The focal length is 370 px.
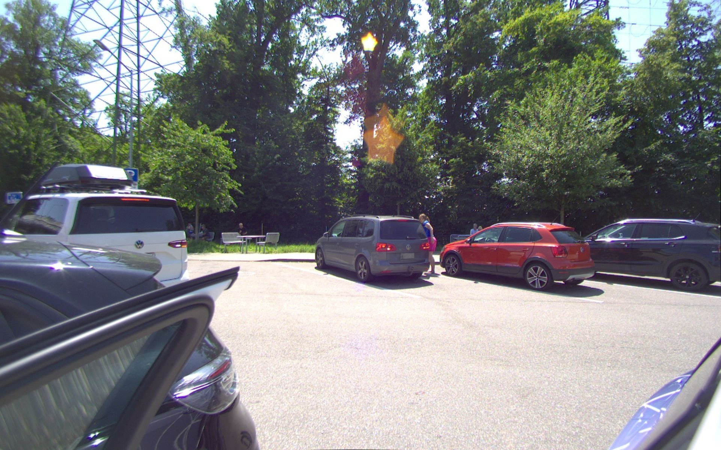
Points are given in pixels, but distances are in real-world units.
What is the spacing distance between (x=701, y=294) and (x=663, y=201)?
15.2 meters

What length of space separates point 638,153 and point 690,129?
20.6ft

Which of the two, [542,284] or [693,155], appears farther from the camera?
[693,155]

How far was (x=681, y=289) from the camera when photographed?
8.29 m

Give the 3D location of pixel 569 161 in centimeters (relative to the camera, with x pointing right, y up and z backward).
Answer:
(932, 251, -1626)

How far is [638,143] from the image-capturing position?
67.0ft

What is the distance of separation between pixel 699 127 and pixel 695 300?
21.8m

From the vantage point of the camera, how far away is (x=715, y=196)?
1921 cm

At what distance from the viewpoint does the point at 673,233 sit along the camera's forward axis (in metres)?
8.75

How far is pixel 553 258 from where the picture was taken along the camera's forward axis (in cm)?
805

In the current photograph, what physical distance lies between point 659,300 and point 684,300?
43cm

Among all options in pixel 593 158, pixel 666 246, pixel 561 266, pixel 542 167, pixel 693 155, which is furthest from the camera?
pixel 693 155

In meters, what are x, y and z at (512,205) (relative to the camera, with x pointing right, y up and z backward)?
(10.02, 0.92, -23.85)

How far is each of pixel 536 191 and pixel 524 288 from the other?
433 inches

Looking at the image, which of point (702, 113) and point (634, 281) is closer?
point (634, 281)

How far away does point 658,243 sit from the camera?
8.87 m

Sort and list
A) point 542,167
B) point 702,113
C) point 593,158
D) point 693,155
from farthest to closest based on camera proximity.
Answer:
1. point 702,113
2. point 693,155
3. point 542,167
4. point 593,158

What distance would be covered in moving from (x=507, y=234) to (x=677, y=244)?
3.72m

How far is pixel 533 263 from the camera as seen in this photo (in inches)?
340

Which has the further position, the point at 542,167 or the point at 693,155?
the point at 693,155

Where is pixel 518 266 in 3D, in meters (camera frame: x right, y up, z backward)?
(3.79, -1.04, -8.70)

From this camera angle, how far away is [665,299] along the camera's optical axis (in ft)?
23.8

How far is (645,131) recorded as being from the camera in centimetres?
2123
